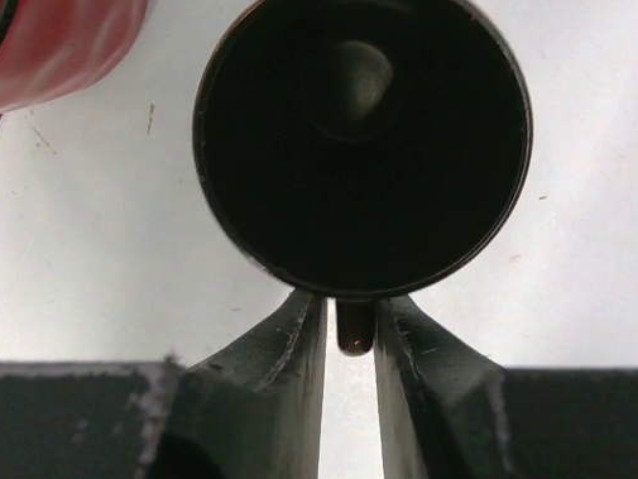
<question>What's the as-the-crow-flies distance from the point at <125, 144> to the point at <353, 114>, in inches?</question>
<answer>3.4</answer>
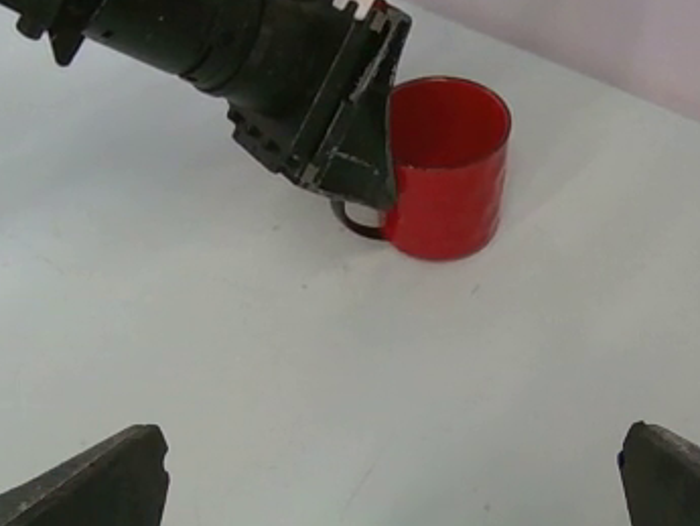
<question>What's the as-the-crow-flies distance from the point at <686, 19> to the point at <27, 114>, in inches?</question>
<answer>20.2</answer>
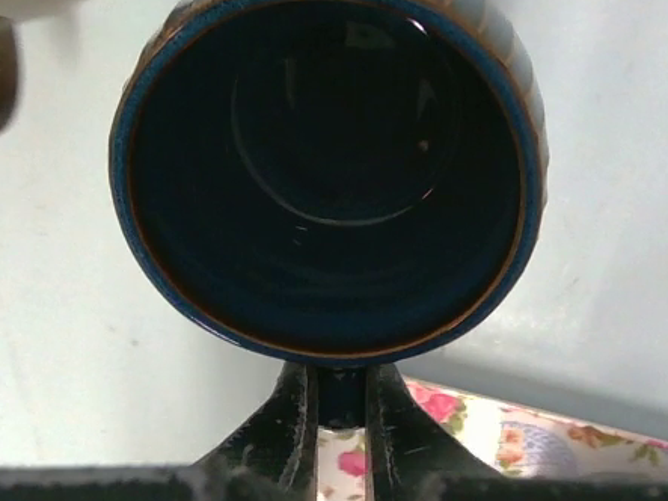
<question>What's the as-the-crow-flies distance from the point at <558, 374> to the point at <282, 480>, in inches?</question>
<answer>7.2</answer>
